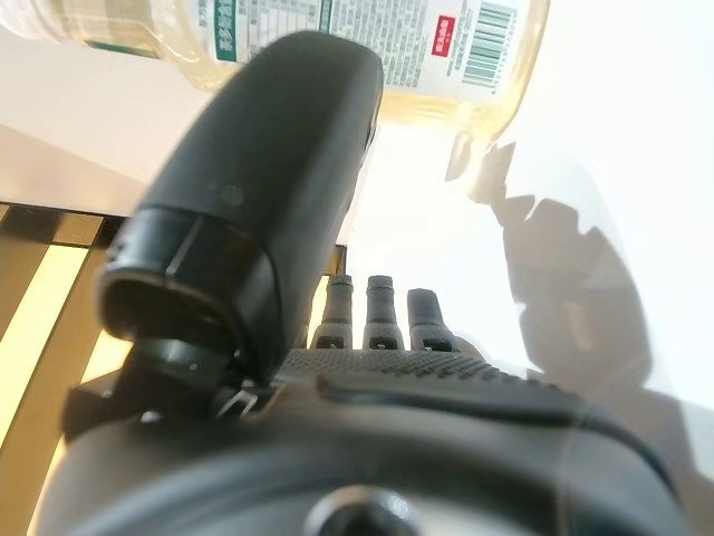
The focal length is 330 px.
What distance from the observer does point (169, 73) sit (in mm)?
397
